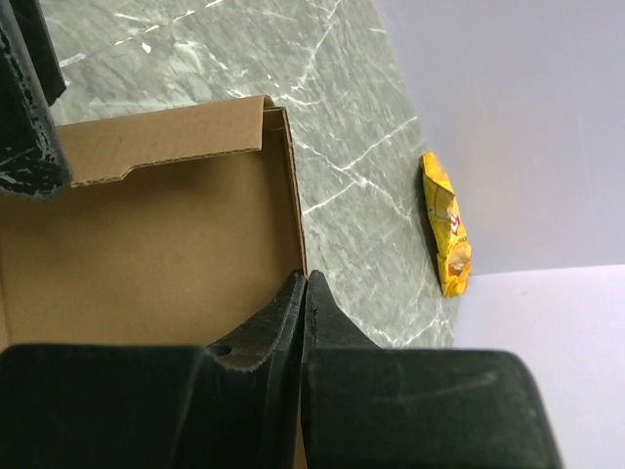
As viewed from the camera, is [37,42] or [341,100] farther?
[341,100]

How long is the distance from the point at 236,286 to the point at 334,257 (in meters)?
0.236

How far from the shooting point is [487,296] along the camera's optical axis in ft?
2.526

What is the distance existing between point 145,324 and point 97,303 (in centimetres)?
2.0

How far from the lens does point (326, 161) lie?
401mm

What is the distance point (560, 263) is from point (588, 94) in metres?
0.326

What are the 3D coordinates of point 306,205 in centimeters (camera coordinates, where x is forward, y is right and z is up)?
(36.1, -1.3, 2.5)

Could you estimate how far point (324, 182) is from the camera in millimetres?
394

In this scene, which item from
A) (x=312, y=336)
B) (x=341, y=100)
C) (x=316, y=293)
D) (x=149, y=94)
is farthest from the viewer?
(x=341, y=100)

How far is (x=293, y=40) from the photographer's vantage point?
38.3 centimetres

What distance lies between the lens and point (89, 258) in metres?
0.151

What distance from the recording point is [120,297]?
154 millimetres

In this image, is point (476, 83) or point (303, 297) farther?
point (476, 83)

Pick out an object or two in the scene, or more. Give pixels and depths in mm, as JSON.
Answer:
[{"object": "box wall", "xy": [177, 235], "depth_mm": 156}]

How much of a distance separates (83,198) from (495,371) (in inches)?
6.29

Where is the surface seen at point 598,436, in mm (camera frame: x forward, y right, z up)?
(506, 370, -271)

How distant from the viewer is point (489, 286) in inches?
30.93

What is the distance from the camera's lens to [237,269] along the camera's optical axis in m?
0.158
